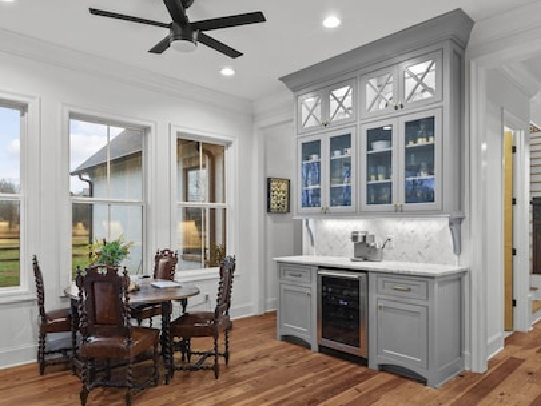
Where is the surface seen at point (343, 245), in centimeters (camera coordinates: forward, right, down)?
(479, 87, 51)

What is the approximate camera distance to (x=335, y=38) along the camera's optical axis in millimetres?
3927

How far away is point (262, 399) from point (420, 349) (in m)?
1.37

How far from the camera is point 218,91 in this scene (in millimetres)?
5525

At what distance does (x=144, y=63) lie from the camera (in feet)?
15.0

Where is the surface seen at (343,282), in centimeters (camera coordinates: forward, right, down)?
(390, 71, 78)

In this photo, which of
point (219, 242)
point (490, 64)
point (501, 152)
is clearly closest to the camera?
point (490, 64)

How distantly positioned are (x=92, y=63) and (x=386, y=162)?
3203mm

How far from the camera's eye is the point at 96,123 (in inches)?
183

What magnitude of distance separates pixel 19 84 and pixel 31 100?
0.17m

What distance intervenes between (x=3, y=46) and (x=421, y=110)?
384 cm

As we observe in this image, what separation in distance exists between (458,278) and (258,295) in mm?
3050

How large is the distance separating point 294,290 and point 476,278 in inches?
71.3

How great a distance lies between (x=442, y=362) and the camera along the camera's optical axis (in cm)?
329

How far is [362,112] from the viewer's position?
163 inches

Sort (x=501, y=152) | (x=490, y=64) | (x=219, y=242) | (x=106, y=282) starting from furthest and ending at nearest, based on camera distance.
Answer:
(x=219, y=242), (x=501, y=152), (x=490, y=64), (x=106, y=282)

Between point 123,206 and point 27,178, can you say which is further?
point 123,206

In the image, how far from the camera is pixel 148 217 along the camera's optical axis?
15.9 feet

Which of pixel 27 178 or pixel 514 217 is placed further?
pixel 514 217

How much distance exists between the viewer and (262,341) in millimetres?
4546

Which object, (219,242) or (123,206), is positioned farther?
(219,242)

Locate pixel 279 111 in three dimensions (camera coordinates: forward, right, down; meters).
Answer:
(5.61, 0.13, -1.23)

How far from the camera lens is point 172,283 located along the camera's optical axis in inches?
152
